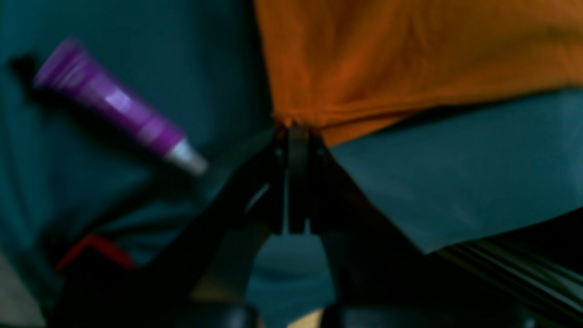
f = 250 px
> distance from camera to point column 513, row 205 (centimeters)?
About 19.5 cm from the camera.
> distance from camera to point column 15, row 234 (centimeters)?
About 11.0 cm from the camera.
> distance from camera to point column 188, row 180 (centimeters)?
About 13.5 cm from the camera.
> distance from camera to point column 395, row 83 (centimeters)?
About 15.0 cm from the camera.
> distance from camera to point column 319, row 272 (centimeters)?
About 16.8 cm from the camera.
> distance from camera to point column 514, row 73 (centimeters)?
About 17.0 cm from the camera.
